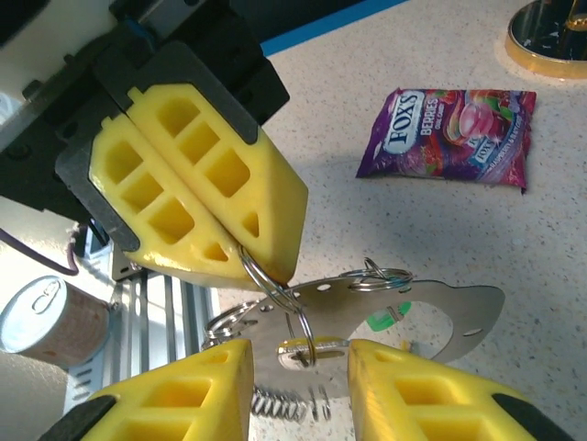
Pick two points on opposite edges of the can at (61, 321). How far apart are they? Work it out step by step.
Physical span: about 9.6 cm
Endpoints: (6, 306), (106, 335)
Apparent span = sqrt((106 - 6)^2 + (335 - 306)^2) = 104 px
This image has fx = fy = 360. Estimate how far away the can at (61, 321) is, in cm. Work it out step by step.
Depth = focal length * physical span / apparent span = 360 * 9.6 / 104 = 33.2 cm
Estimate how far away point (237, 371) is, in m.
0.074
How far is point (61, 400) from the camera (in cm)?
34.4
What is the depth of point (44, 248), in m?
0.477
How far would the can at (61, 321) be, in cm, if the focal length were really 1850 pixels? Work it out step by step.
Depth = focal length * physical span / apparent span = 1850 * 9.6 / 104 = 170.8 cm
